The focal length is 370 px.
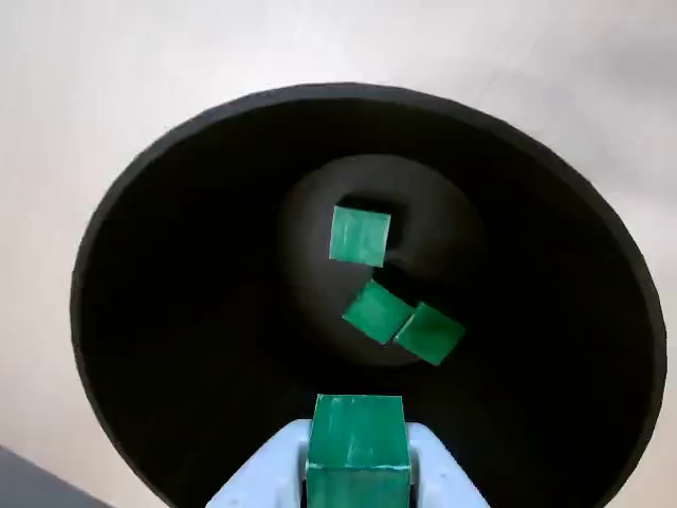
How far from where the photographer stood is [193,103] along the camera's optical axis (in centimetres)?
15.1

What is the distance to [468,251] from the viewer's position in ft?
0.526

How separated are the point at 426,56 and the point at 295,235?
8.5cm

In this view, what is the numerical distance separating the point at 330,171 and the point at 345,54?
1.66 inches

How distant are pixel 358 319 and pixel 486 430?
0.064 meters

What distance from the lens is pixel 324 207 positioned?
0.162 m

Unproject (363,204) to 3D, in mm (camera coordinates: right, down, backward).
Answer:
(24, -32, -158)

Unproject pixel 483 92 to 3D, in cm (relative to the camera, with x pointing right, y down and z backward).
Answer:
(6.3, -6.7, -13.2)

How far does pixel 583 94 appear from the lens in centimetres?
12.8

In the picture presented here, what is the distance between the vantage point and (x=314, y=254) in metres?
0.172

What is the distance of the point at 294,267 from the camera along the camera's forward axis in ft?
0.577

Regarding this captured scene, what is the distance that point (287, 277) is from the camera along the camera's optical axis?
179mm

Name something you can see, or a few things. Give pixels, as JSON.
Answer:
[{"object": "cube", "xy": [358, 428]}]

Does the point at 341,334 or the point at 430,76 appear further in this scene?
the point at 341,334

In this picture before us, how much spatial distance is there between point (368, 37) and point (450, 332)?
118 millimetres

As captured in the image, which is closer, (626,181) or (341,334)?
(626,181)

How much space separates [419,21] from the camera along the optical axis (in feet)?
0.417
